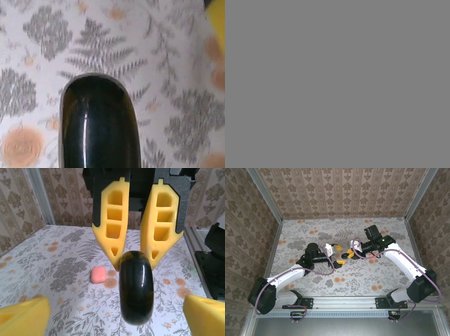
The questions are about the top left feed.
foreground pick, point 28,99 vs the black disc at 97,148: black disc at 97,148
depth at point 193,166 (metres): 0.342
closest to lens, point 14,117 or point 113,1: point 14,117
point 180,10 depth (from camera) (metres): 0.430
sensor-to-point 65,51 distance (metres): 0.385
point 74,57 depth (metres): 0.383
